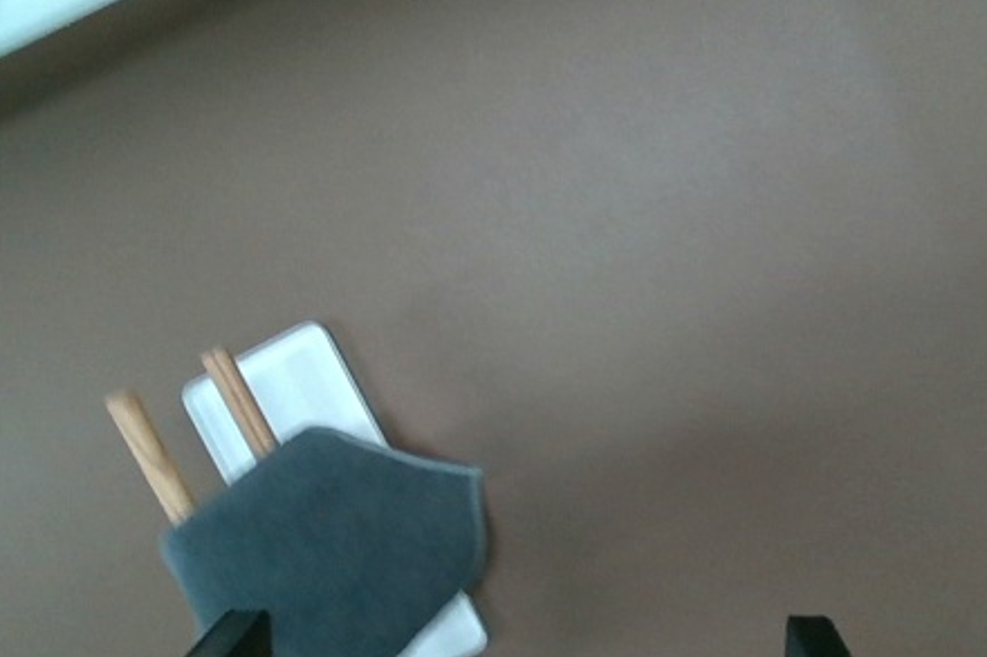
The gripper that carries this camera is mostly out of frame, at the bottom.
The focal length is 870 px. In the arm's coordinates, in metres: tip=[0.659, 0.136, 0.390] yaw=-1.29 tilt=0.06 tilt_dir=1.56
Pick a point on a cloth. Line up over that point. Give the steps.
Cloth: at (348, 537)
Where the gripper would land: (610, 352)
Offset right in the picture ≈ -0.141 m
Offset up in the picture ≈ -0.087 m
Picture right, in the arm's axes = (cos(yaw), sin(yaw)) = (cos(-1.29), sin(-1.29)) = (0.277, -0.961)
Picture up, in the arm's axes = (-sin(yaw), cos(yaw)) = (0.961, 0.277)
Move = offset right × picture right + offset up × picture up = -0.141 × (0.277, -0.961) + (-0.087) × (0.961, 0.277) = (-0.123, 0.111) m
Target = tip + move = (0.659, 0.136) + (-0.123, 0.111) = (0.536, 0.247) m
Length of the move = √((-0.123)² + 0.111²) = 0.166 m
Lined up before the move (within 0.02 m)? 0.166 ≥ 0.02, so no
